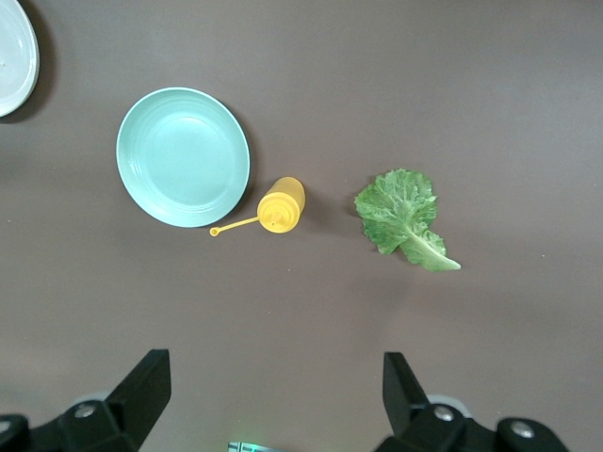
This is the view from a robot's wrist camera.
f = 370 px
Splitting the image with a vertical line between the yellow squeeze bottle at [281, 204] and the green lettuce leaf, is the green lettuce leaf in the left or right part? right
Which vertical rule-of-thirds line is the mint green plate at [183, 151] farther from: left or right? right
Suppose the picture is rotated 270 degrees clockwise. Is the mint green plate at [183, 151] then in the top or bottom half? bottom
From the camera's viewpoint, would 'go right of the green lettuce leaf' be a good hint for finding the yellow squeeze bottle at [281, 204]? no
